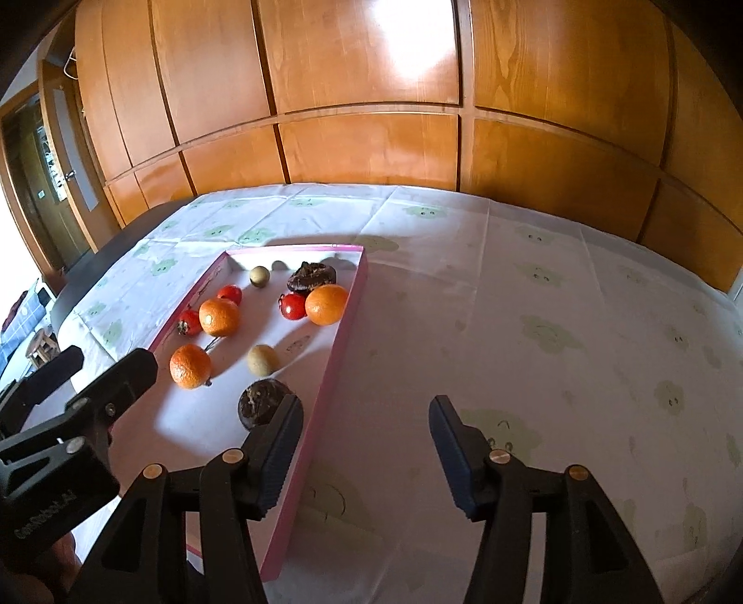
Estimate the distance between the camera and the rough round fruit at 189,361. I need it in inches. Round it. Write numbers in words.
eight inches
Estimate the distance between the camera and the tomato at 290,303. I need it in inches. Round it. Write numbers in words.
ten inches
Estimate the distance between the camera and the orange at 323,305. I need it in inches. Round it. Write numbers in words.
nine inches
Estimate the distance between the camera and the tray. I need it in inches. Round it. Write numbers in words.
eight inches
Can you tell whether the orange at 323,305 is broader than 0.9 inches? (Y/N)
Y
